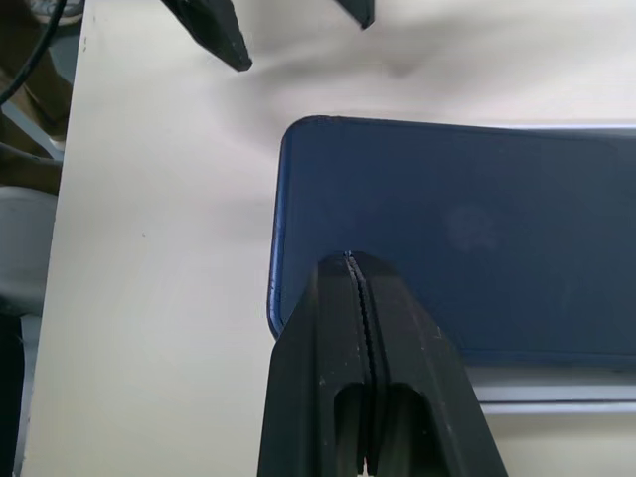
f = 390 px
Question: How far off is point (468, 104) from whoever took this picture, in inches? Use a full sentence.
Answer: Point (468, 104) is at a depth of 7.0 in.

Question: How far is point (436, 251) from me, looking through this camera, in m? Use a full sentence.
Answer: From where the picture was taken, point (436, 251) is about 0.105 m away.

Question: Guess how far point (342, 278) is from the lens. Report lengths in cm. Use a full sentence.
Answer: The distance between the lens and point (342, 278) is 7.8 cm.

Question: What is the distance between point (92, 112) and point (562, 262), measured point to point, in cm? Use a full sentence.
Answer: From point (92, 112) to point (562, 262) it is 20.5 cm.

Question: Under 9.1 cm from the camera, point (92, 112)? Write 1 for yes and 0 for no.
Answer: 0

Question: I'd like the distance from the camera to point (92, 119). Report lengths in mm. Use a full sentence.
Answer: Looking through the camera, point (92, 119) is about 187 mm away.

